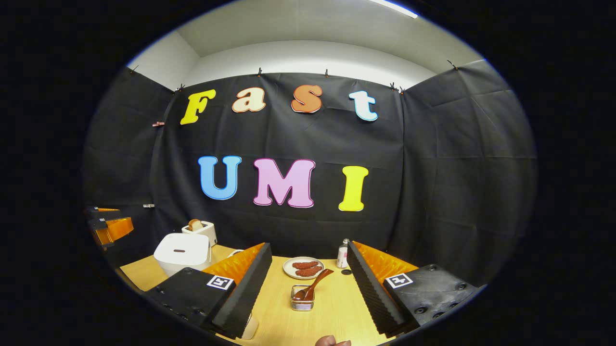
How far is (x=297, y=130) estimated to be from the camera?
0.888 metres

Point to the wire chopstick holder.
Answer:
[302, 299]

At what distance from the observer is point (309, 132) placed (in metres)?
0.893

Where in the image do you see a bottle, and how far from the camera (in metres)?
(342, 255), 0.637 metres

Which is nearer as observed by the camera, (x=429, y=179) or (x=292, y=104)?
(x=429, y=179)

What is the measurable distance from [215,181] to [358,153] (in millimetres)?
925

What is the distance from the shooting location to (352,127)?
911 mm

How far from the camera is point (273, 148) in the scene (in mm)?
882

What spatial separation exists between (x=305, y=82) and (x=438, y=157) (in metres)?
1.033

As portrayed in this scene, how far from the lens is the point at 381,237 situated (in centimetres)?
86.8

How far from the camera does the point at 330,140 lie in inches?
35.03

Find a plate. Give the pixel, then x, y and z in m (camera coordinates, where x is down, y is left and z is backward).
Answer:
(303, 268), at (0.512, 0.026, -0.635)

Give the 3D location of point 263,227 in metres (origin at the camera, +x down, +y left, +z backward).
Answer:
(0.348, 0.279, -0.869)

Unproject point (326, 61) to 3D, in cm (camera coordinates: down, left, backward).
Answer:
(-118.6, -16.1, -100.4)

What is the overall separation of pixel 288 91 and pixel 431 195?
3.795 feet

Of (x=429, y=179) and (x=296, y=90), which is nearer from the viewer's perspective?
(x=429, y=179)

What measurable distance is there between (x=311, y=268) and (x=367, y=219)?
0.474 m

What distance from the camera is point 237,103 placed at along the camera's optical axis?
2.881 ft

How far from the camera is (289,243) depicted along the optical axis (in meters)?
0.861
